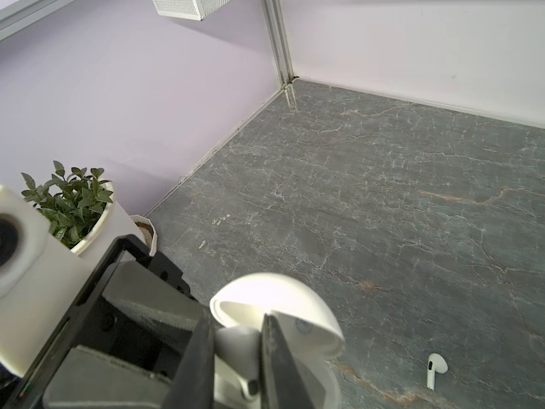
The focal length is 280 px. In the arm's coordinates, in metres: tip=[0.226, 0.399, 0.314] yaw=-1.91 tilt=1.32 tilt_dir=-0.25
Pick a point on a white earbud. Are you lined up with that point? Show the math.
White earbud: pixel (237, 341)
Where the gripper would land if lowered vertically: (235, 336)
Gap right in the picture ≈ 0.001 m
Gap up in the picture ≈ -0.002 m
Picture right, in the arm's axes = (cos(yaw), sin(yaw)) = (cos(-1.91), sin(-1.91)) = (-0.333, -0.943)
Picture up, in the arm's axes = (-sin(yaw), cos(yaw)) = (0.943, -0.333)
Move = gap right × picture right + gap up × picture up = 0.001 × (-0.333, -0.943) + (-0.002) × (0.943, -0.333) = (-0.002, 0.000) m
New position = tip + move = (0.226, 0.399) + (-0.002, 0.000) = (0.224, 0.399) m
Length of the move = √((-0.002)² + 0.000²) = 0.002 m
Lined up (within 0.02 m)? 0.002 < 0.02, so yes
